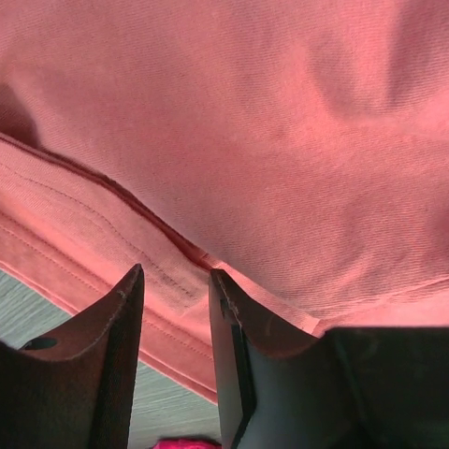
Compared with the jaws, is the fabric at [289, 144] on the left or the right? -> right
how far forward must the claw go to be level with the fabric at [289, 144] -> about 0.8 in
